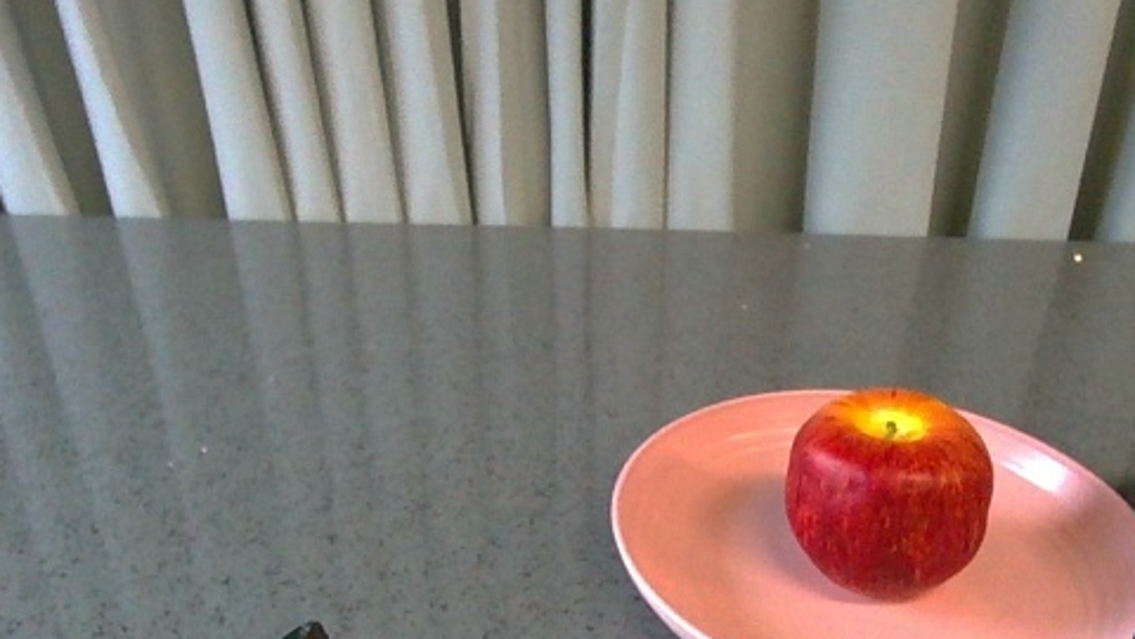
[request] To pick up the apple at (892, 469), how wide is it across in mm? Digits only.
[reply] 68
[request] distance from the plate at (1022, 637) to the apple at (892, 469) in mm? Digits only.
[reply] 78
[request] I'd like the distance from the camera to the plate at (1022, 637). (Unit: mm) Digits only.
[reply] 319
